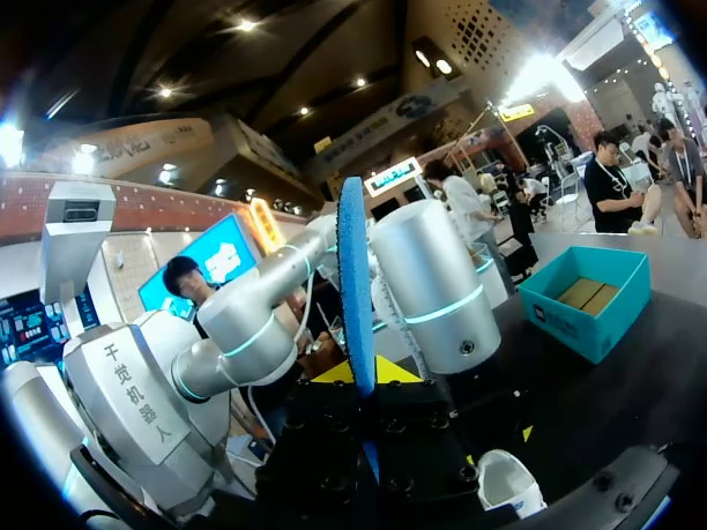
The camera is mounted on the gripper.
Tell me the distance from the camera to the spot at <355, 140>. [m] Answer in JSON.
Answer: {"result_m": 5.89}
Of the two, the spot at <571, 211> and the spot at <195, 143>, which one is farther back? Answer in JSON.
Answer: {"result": "spot at <195, 143>"}
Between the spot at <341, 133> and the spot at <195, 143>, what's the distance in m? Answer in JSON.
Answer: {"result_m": 4.22}
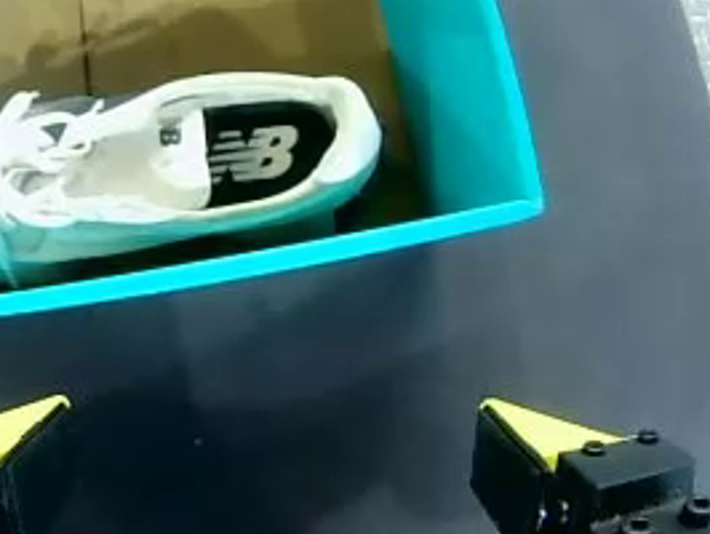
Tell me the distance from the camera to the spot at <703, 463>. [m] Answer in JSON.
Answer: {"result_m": 0.44}
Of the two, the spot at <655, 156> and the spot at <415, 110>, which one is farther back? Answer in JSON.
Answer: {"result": "spot at <655, 156>"}
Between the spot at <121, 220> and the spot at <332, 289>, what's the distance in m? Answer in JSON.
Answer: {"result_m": 0.16}
